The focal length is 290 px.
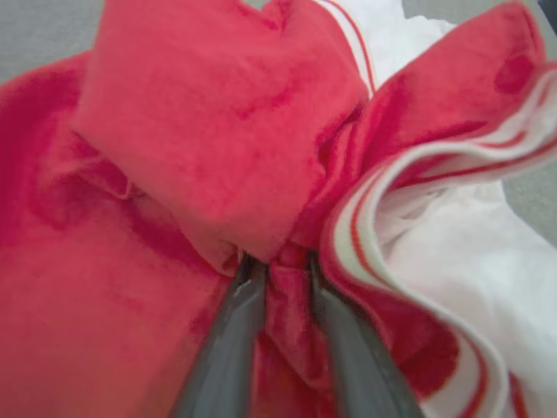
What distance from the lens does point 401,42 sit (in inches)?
6.67

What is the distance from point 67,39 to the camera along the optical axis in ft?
0.517

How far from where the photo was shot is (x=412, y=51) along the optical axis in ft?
0.548

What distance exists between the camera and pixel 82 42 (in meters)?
0.157

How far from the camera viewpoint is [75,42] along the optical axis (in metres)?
0.157
